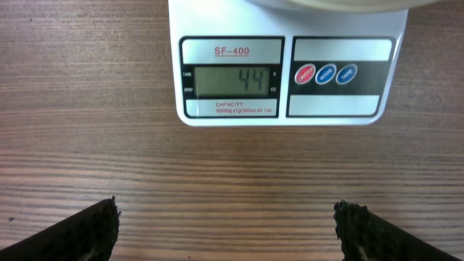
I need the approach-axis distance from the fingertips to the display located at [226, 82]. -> 8.9 centimeters
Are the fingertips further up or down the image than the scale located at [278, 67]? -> Down
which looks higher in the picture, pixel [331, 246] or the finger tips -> The finger tips
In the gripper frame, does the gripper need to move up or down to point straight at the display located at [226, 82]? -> Up
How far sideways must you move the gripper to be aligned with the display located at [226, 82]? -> Left: 0.4 centimeters
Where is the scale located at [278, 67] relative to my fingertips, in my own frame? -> Right: 3.1 centimeters; up: 4.1 centimeters; forward: 9.0 centimeters
